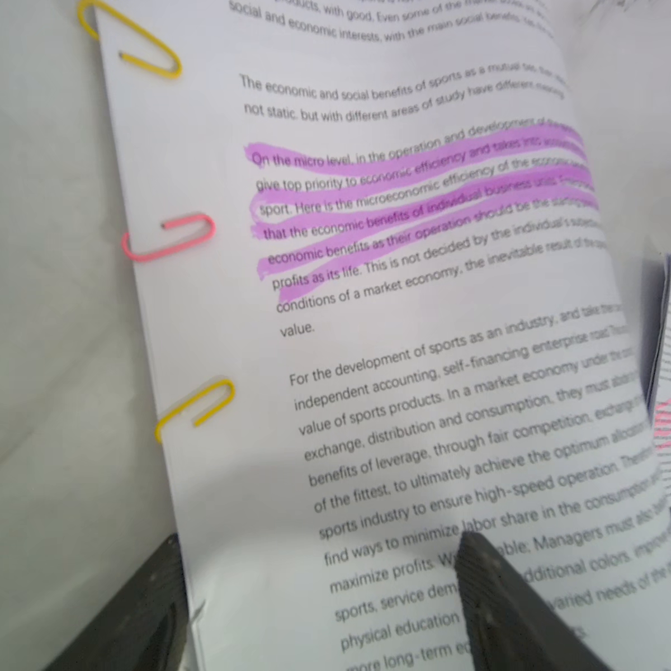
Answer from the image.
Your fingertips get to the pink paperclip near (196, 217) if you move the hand 1.2 in to the left, 2.8 in up and 1.4 in forward.
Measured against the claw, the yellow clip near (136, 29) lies left.
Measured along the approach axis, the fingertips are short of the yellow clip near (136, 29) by 1.8 in.
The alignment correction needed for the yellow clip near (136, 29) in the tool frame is 1.6 in to the left and 4.3 in up.
